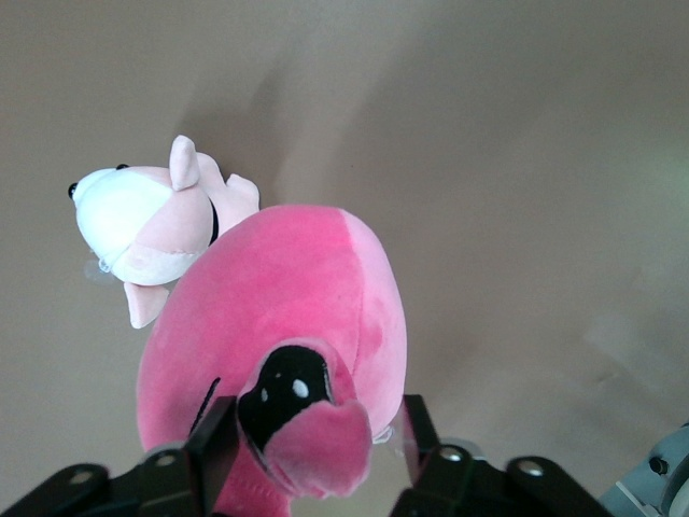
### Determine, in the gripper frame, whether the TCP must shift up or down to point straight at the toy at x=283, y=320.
up

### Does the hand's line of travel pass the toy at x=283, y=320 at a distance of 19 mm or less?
no

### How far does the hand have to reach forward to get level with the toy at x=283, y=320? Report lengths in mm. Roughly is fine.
5 mm

